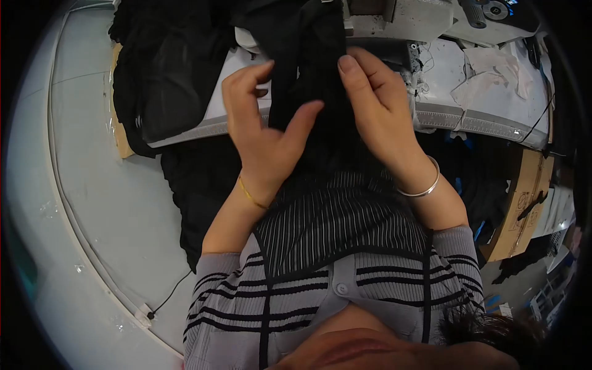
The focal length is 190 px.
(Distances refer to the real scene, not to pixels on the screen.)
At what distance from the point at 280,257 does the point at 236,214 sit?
0.371 ft

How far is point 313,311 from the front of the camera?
5.80 inches

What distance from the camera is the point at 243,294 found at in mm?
173

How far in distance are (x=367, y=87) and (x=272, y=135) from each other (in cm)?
10.1

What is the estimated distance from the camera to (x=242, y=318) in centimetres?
15.1

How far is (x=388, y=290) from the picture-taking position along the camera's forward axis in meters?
0.15

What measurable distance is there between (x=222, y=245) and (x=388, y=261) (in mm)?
253

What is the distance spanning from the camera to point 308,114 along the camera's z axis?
0.17 m

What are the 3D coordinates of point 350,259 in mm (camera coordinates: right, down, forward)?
(56, 79, 184)

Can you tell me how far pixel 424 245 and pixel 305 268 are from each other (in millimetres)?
150

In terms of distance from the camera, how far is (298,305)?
154 mm

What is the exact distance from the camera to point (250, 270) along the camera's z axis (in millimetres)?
198

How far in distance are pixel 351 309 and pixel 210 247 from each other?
262 mm

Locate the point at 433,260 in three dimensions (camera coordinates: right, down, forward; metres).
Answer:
(0.161, 0.090, 0.169)

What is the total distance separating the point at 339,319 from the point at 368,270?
0.199 ft

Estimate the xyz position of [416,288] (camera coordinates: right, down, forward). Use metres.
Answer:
(0.124, 0.109, 0.147)

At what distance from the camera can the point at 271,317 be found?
149 mm

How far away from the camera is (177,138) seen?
0.35 m
